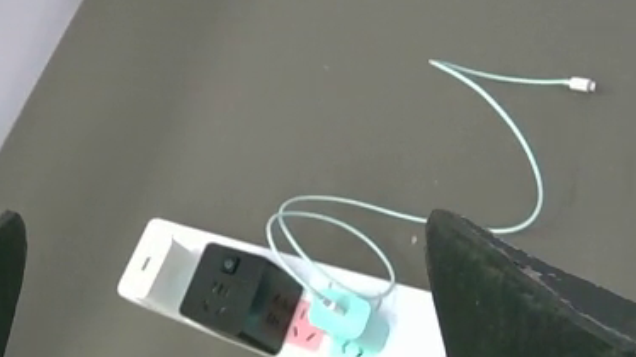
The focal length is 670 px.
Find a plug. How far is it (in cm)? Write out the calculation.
Pixel: (244, 296)
Endpoints: (192, 275), (293, 317)
Size in the image = √((293 − 192)² + (317 − 275)²) = 109 px
True size ≈ 8.1 cm
Distance from the camera = focal length × true size / size in the image = 670 × 8.1 / 109 = 49.8 cm
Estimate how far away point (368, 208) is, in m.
0.558
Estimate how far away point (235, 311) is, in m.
0.465
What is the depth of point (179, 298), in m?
0.548
